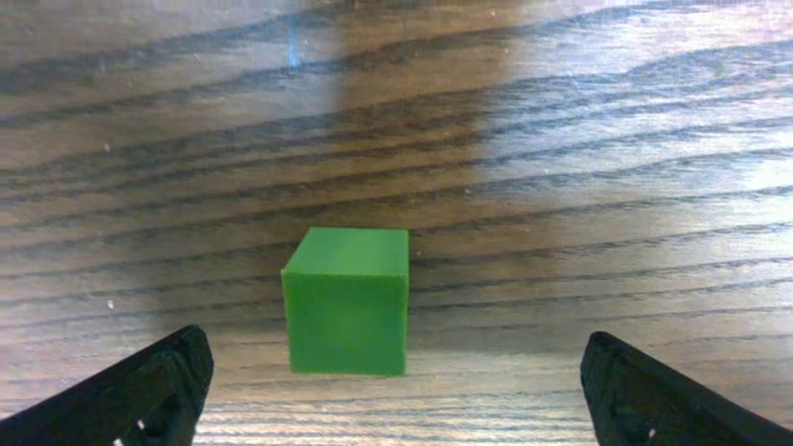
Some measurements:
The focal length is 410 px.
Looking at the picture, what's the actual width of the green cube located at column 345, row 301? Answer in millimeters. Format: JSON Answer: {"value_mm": 26}
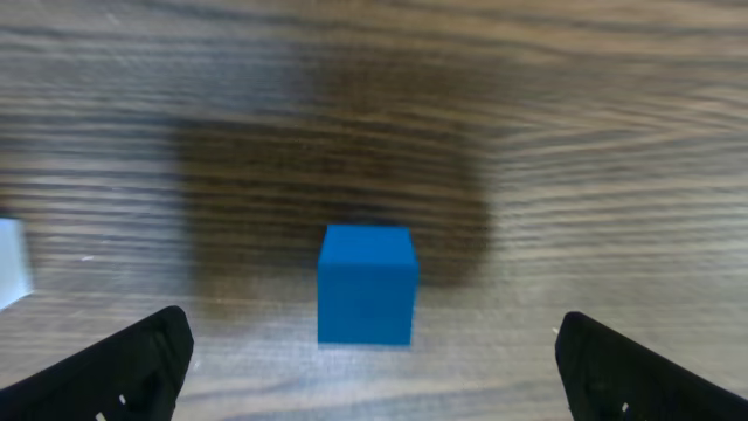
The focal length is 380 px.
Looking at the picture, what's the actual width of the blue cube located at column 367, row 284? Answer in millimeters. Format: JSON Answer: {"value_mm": 25}
